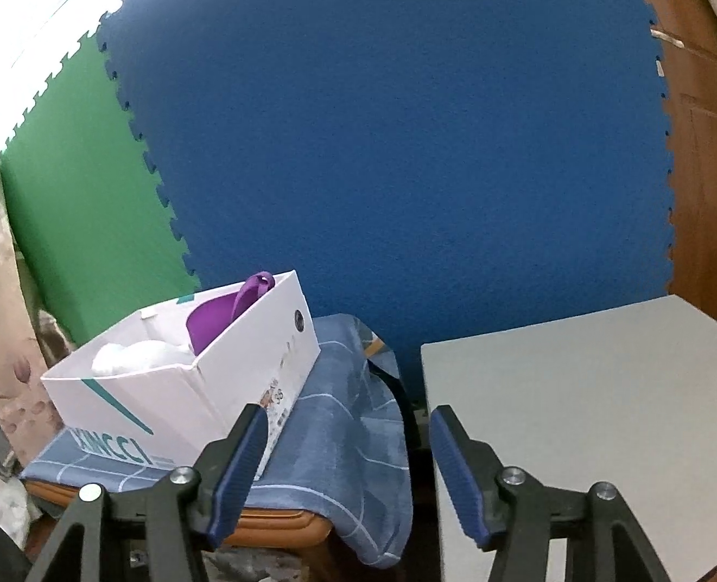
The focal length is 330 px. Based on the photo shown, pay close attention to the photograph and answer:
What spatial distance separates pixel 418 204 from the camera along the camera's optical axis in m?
0.511

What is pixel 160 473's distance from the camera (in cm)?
23.7

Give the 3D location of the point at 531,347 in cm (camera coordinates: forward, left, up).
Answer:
(38.3, -22.4, -6.9)

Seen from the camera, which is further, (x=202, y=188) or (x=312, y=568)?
(x=202, y=188)

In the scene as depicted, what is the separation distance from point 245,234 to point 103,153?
401mm

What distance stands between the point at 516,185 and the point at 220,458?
21.45 inches

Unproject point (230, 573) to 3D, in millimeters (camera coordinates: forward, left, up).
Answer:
(304, 173, -383)

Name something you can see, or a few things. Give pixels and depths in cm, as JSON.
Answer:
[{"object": "blue checked cloth", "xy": [348, 434], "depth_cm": 30.5}]

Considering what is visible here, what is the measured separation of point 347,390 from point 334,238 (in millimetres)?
269

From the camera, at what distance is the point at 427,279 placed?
55.1 centimetres

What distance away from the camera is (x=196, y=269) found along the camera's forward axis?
59.1cm

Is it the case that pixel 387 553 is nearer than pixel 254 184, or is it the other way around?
pixel 387 553

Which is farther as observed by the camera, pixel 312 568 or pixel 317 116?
pixel 317 116

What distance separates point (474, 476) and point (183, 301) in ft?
1.532

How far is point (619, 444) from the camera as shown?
0.654 feet

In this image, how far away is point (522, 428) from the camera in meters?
0.262

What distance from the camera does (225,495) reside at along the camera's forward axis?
0.067 meters

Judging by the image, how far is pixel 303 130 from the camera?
48.2cm
